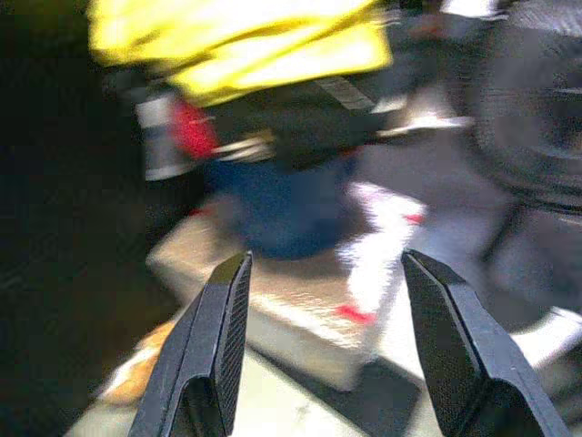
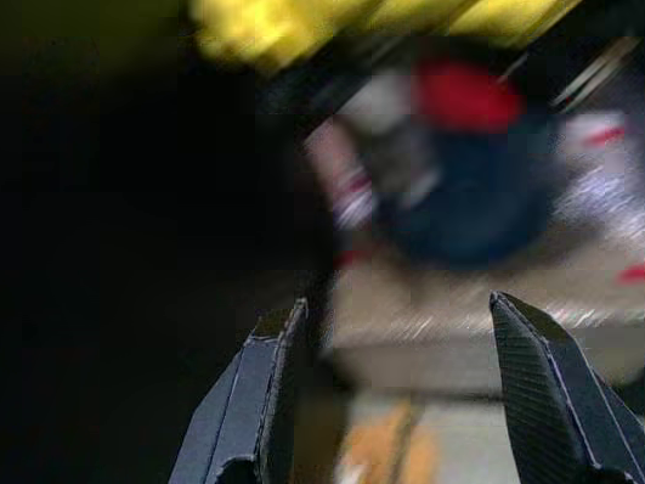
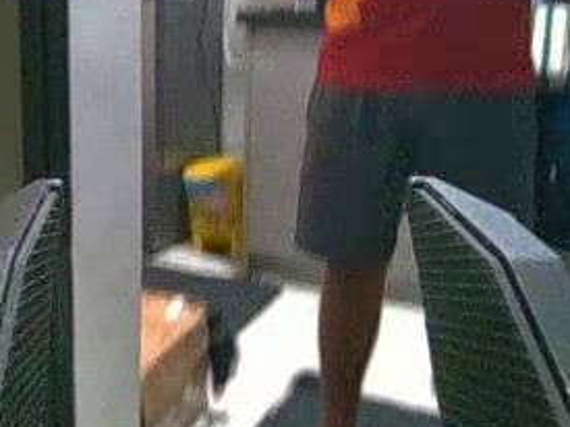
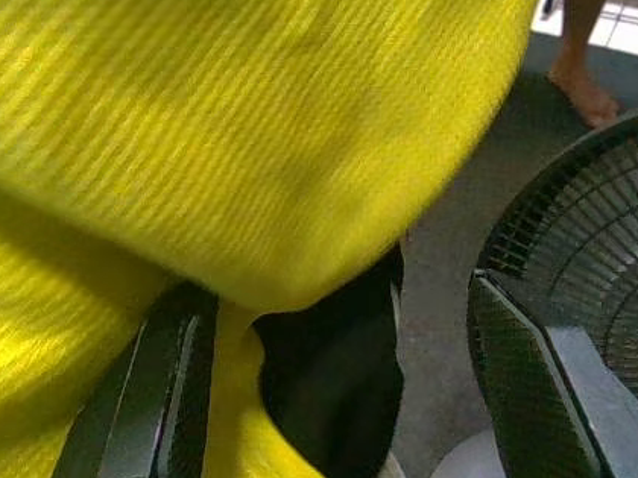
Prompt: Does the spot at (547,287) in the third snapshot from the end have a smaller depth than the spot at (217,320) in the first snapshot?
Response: No

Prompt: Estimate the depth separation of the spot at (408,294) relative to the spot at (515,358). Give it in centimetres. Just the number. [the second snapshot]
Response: 44.4

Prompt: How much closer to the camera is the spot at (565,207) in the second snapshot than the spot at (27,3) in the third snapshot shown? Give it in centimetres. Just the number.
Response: 44.0

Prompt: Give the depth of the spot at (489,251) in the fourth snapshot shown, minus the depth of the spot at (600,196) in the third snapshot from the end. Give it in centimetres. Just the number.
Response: -14.2

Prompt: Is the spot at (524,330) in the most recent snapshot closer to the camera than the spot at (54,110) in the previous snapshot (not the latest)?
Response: Yes

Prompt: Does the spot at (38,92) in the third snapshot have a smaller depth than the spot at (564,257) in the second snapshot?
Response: No

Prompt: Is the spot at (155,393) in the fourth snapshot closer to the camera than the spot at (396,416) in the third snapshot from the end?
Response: Yes

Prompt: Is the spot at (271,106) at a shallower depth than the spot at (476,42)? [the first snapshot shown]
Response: Yes

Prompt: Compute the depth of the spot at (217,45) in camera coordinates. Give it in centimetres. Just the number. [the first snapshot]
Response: 28.7

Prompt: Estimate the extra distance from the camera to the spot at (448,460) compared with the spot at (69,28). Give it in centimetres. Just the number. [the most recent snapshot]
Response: 69.8

